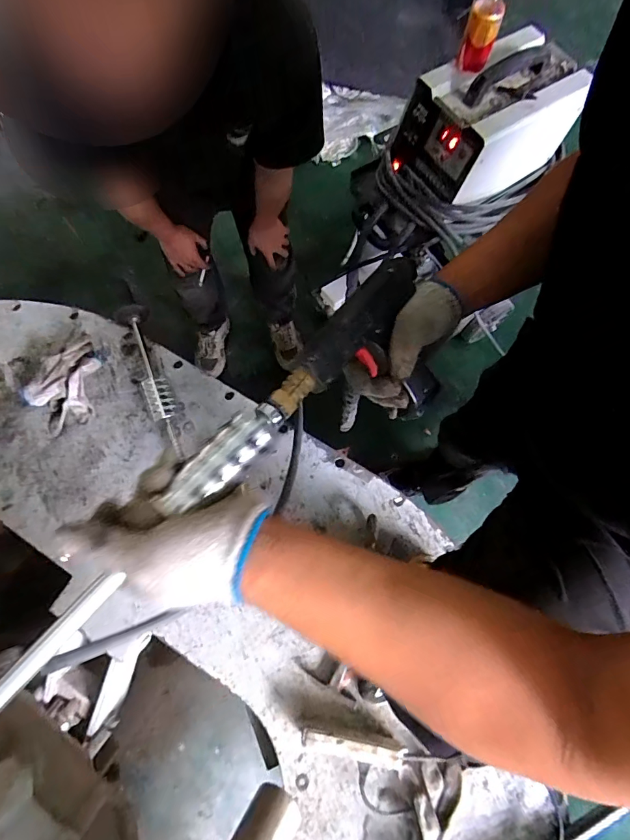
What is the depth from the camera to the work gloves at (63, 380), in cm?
94.7
